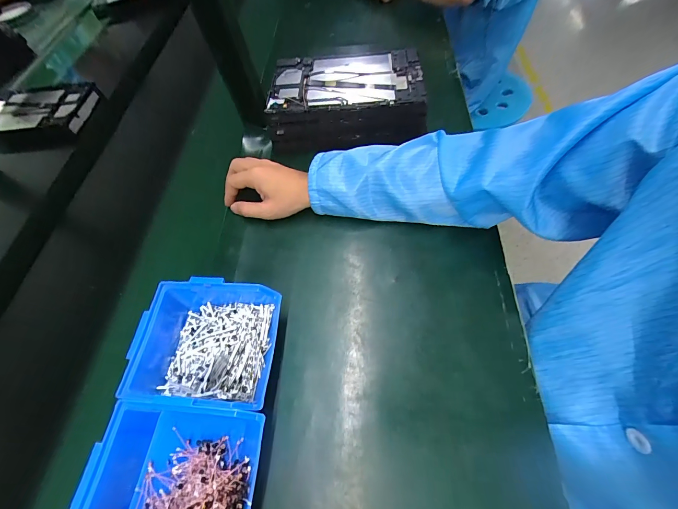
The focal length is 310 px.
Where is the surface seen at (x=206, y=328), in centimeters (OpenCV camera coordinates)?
(-15.6, 8.7, 36.5)

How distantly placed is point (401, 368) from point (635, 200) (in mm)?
257

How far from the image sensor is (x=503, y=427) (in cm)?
30.6

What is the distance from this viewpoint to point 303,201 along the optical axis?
0.430 m

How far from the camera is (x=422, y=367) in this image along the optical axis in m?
0.342

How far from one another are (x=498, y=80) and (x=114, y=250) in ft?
3.889

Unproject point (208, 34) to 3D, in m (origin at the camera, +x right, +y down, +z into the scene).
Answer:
(-0.182, -0.306, 0.431)

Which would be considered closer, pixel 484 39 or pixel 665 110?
pixel 665 110

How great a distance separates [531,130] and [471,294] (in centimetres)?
18.9

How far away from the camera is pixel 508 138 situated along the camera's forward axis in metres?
0.334

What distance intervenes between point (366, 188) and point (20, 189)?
896 mm

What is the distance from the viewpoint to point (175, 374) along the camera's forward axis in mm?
346

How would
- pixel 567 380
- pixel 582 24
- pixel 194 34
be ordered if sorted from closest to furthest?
pixel 567 380 < pixel 194 34 < pixel 582 24

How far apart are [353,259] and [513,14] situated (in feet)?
2.279

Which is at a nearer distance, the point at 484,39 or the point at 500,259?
the point at 500,259

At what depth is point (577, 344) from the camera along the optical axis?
0.320 meters

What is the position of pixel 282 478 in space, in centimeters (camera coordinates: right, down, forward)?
(-5.4, 21.7, 30.0)

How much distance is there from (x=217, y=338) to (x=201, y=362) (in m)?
0.028

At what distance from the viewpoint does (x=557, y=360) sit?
1.115 feet

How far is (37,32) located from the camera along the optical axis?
1038mm

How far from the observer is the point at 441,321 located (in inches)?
14.19

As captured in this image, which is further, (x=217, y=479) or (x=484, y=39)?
(x=484, y=39)

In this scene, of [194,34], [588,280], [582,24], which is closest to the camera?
[588,280]
